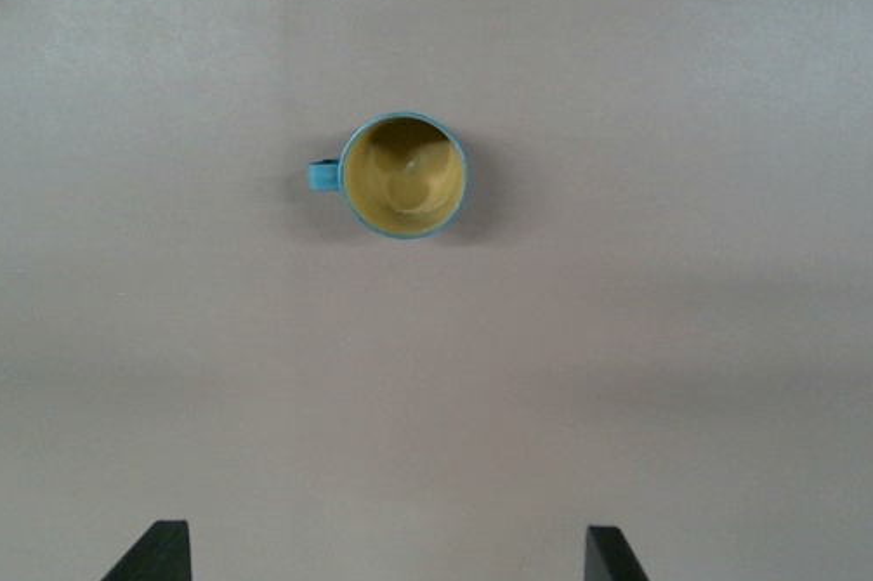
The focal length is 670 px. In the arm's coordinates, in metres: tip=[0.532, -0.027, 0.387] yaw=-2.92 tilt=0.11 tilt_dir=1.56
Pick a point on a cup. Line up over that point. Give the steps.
Cup: pixel (401, 172)
Going straight down, the gripper lands at: (432, 261)
Gap right in the picture ≈ -0.022 m
Gap up in the picture ≈ 0.072 m
Picture right, in the arm's axes = (cos(yaw), sin(yaw)) = (cos(-2.92), sin(-2.92)) = (-0.976, -0.220)
Picture up, in the arm's axes = (-sin(yaw), cos(yaw)) = (0.220, -0.976)
Move = gap right · picture right + gap up · picture up = -0.022 · (-0.976, -0.220) + 0.072 · (0.220, -0.976) = (0.037, -0.065) m
Goal = tip + move = (0.532, -0.027) + (0.037, -0.065) = (0.569, -0.092) m
Length of the move = √(0.037² + (-0.065)²) = 0.075 m
Lined up before moving (within 0.02 m)? 0.075 ≥ 0.02, so no
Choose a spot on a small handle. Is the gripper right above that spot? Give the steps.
Small handle: pixel (323, 176)
Going straight down, the gripper lands at: (432, 261)
Gap right in the picture ≈ -0.076 m
Gap up in the picture ≈ 0.071 m
Picture right, in the arm's axes = (cos(yaw), sin(yaw)) = (cos(-2.92), sin(-2.92)) = (-0.976, -0.220)
Picture up, in the arm's axes = (-sin(yaw), cos(yaw)) = (0.220, -0.976)
Move = gap right · picture right + gap up · picture up = -0.076 · (-0.976, -0.220) + 0.071 · (0.220, -0.976) = (0.090, -0.053) m
Goal = tip + move = (0.532, -0.027) + (0.090, -0.053) = (0.622, -0.080) m
Length of the move = √(0.090² + (-0.053)²) = 0.104 m
Lined up (within 0.02 m)? 0.104 ≥ 0.02, so no
